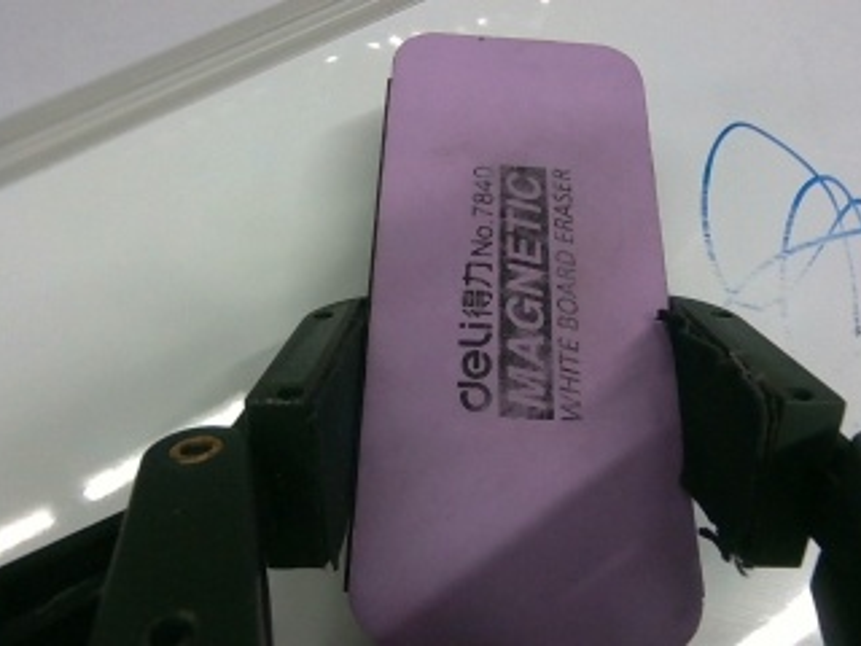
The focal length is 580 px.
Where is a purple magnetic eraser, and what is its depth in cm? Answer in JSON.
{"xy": [526, 547], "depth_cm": 7.6}
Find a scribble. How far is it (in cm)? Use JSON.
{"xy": [856, 232], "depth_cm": 13.7}
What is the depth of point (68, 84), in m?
0.153
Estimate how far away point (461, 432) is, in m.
0.080
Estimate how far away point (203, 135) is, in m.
0.138
